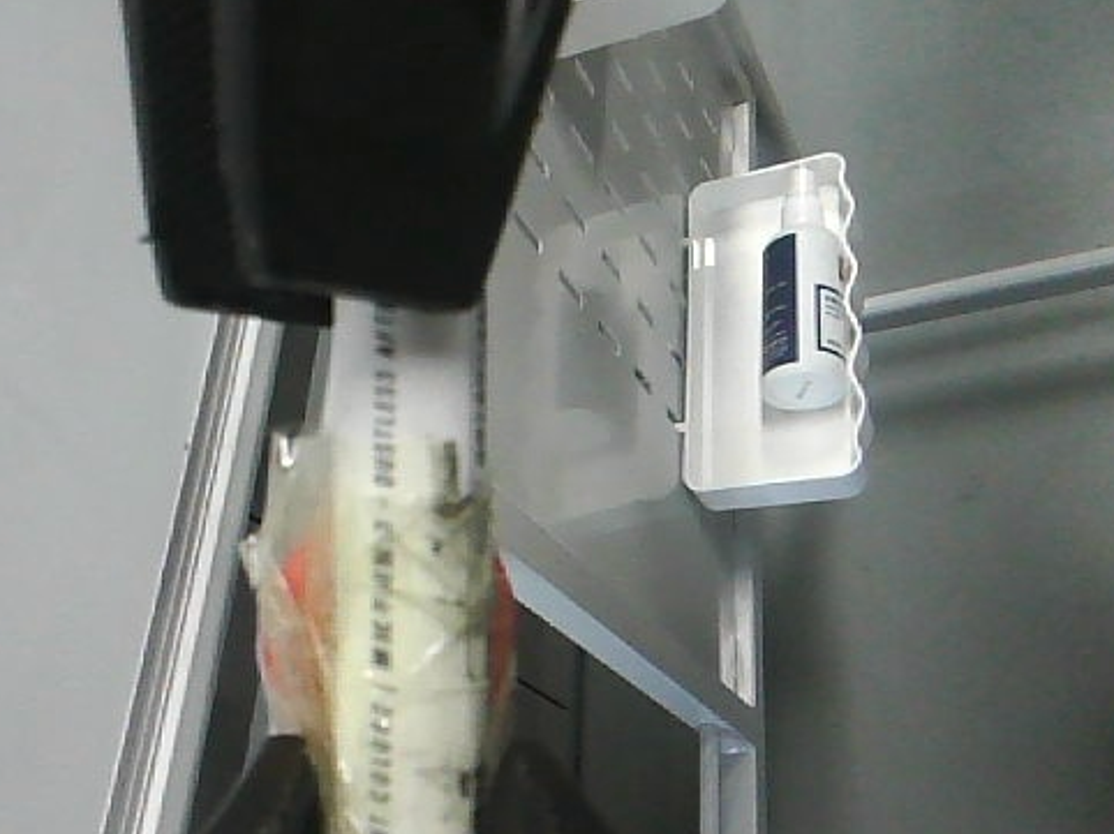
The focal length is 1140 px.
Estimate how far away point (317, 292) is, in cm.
10.6
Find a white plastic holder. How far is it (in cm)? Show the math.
Pixel: (754, 456)
Endpoints: (687, 337), (860, 326)
Span in the image = √((860 - 687)² + (337 - 326)²) = 173 px
Physical span ≈ 8.8 cm
Distance = focal length × physical span / span in the image = 1140 × 8.8 / 173 = 58.0 cm
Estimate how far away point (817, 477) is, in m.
0.558
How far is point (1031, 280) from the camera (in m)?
0.927
